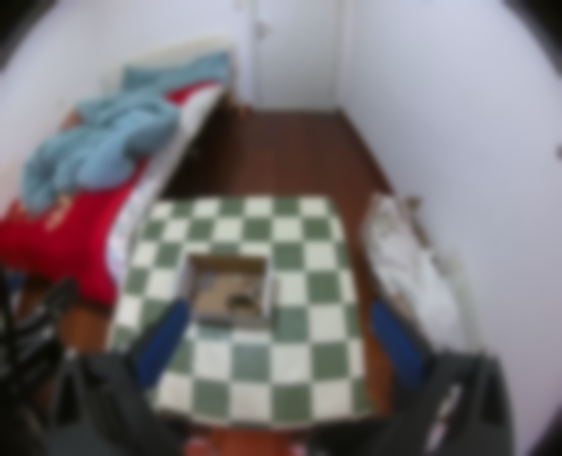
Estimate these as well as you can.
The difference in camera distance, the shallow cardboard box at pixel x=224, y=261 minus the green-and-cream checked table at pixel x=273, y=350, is six centimetres.
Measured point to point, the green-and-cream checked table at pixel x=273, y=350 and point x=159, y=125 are seventy-nine centimetres apart.
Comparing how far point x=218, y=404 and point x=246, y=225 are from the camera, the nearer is point x=218, y=404.
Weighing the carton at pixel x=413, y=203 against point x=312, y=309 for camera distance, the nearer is point x=312, y=309.
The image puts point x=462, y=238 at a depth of sixty-three centimetres.
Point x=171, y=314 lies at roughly nine centimetres from the camera.
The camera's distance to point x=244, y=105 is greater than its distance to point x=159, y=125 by one hundred thirty-eight centimetres.
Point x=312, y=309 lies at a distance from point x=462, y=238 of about seventy centimetres.
